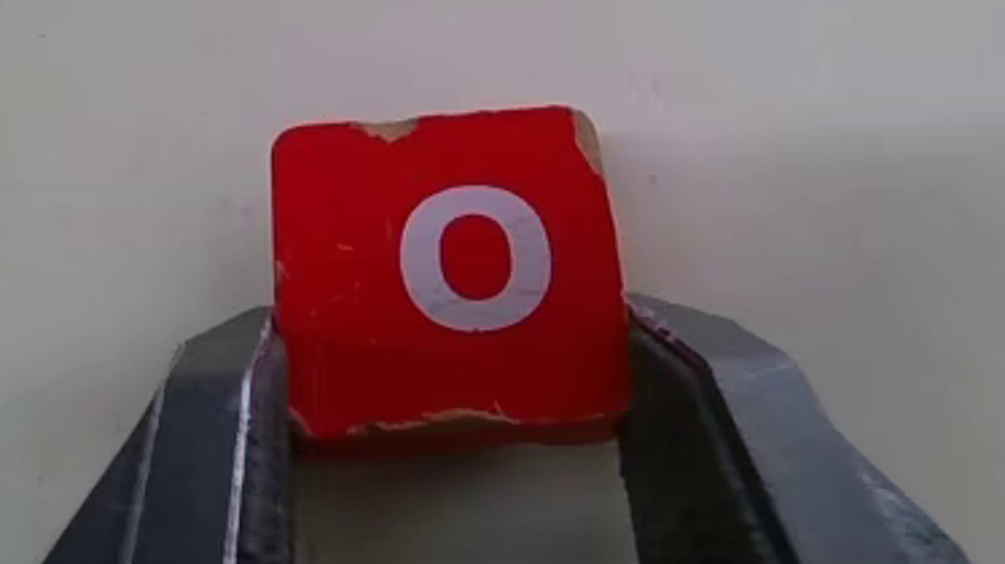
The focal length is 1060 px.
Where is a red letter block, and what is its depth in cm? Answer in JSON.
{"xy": [450, 294], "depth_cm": 9.5}
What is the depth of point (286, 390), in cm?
9.1
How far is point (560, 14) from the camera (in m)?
0.127
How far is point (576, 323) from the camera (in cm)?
9.3
